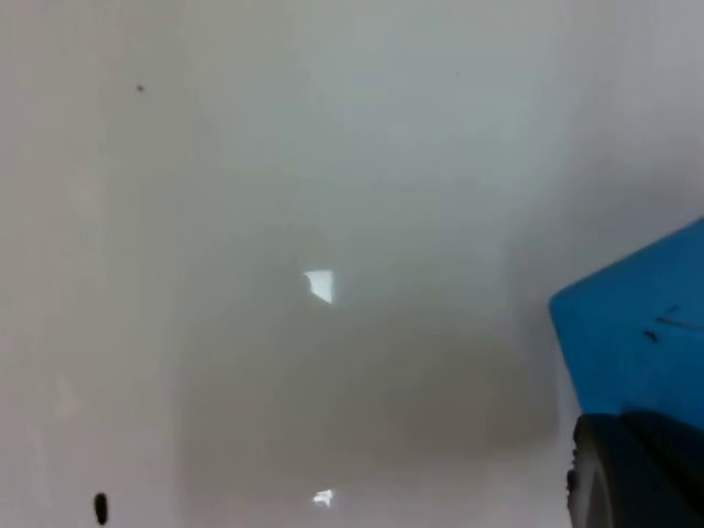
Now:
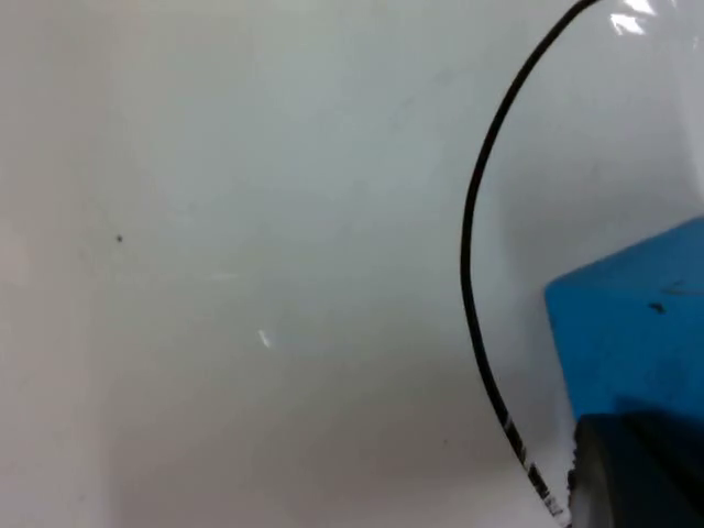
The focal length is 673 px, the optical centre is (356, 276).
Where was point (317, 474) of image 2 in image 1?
[604, 139]
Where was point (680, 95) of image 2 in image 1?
out of view
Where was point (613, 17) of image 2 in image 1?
out of view
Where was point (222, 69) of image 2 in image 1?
out of view
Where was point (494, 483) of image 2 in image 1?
out of view
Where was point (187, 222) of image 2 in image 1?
out of view
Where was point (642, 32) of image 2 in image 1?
out of view
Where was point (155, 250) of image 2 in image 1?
out of view
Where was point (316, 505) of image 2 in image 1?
[599, 165]
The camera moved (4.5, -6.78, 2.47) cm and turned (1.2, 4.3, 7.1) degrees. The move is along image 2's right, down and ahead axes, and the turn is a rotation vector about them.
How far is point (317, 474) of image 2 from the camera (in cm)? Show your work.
Same point in image 1: (604, 139)
Lens distortion: small
Corrected for the turn = (604, 139) rotated by (-1.2, -4.3, -7.1) degrees = (530, 131)
Shift in y = 131 − 474 = -343 px
Pixels from centre = 131 − 276 = -145 px
Depth = (focal length × move down − pixels from centre × move ahead) ÷ shift = (673 × (-6.78) − (-145) × 2.47) ÷ (-343) = (-4562.94 − (-358.15)) ÷ (-343) = -4204.79 ÷ (-343) = 12.3 cm
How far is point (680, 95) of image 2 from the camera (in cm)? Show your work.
Same point in image 1: out of view, so can't triangulate
Estimated depth ≈ 16.2 cm
